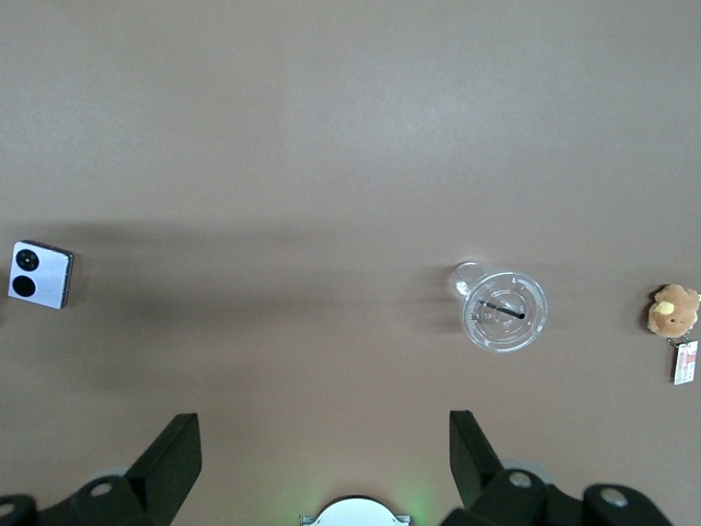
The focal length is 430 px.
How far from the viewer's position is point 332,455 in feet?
2.25

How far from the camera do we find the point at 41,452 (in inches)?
26.58

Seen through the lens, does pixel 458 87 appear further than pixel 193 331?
No

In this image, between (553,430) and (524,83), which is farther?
(553,430)

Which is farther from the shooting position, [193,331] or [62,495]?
[62,495]

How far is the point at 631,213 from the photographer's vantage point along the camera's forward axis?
602 millimetres

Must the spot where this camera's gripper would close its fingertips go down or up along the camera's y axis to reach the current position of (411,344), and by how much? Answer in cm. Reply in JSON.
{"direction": "down", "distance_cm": 6.1}

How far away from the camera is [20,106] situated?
0.56m

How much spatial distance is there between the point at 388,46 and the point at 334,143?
14.1cm

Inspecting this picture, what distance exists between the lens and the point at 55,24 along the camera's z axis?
0.54m

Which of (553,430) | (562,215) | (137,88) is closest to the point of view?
(137,88)

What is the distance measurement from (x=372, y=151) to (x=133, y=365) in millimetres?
481

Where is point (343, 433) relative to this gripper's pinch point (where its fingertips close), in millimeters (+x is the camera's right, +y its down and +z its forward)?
(-5, 210, 511)

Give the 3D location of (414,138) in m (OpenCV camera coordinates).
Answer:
(0.084, -0.171, 0.576)

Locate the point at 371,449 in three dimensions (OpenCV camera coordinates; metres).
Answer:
(0.030, 0.299, 0.683)

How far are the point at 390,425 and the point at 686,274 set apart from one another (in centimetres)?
50.0

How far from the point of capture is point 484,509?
0.303ft

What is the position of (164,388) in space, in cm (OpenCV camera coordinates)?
(-29.2, 19.2, 65.4)

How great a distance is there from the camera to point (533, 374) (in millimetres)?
657

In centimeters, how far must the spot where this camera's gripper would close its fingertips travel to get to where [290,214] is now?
45.8

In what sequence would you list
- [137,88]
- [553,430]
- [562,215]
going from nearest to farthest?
[137,88] → [562,215] → [553,430]

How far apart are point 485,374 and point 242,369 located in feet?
1.23

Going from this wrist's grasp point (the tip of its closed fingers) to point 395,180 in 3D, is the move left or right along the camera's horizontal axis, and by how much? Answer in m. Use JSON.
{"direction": "right", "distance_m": 0.070}

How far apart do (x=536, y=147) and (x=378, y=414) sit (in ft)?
1.51

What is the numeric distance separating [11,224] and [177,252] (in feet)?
0.77

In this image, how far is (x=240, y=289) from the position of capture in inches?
24.39

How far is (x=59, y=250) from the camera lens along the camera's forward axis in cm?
59.6
